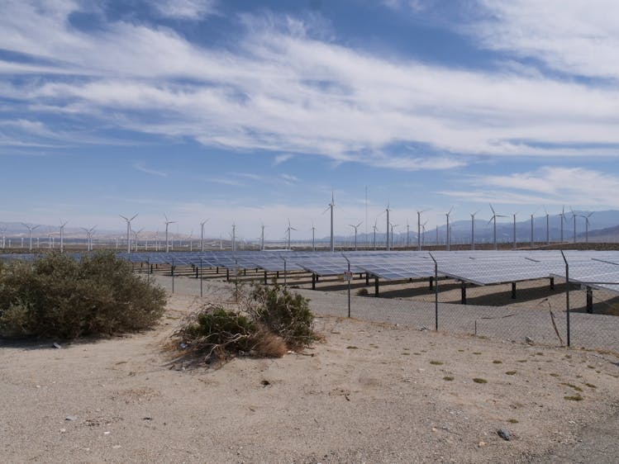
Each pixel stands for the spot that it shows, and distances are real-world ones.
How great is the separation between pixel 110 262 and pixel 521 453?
10287 millimetres

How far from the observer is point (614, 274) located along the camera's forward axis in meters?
26.5

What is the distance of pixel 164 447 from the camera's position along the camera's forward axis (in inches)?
220

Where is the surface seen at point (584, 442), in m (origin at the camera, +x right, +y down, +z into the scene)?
(3.19, 2.45, 5.87)

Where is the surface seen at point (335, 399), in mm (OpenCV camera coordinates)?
(371, 2425, 7347)

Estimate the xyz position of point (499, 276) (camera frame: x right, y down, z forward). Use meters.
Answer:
(9.58, 2.28, 25.59)

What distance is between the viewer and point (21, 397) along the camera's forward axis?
727cm

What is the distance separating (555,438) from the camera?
5.98 m

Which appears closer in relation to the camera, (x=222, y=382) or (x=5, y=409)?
(x=5, y=409)

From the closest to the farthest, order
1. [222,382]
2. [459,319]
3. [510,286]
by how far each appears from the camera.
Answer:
[222,382] < [459,319] < [510,286]

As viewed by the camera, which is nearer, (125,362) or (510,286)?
(125,362)

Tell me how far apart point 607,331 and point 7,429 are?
15195 millimetres

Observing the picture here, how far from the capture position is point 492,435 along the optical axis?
6.03m

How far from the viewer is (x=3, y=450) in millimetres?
5412

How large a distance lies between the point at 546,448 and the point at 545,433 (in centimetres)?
49

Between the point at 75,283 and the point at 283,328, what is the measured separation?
15.3ft

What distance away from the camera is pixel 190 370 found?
8.66 m

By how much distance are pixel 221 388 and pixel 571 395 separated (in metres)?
5.30

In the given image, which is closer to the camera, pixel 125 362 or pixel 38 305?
pixel 125 362

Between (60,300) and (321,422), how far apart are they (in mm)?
6978

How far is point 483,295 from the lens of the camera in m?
27.4

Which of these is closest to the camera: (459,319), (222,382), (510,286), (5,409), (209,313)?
(5,409)

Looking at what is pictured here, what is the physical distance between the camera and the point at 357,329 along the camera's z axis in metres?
14.0
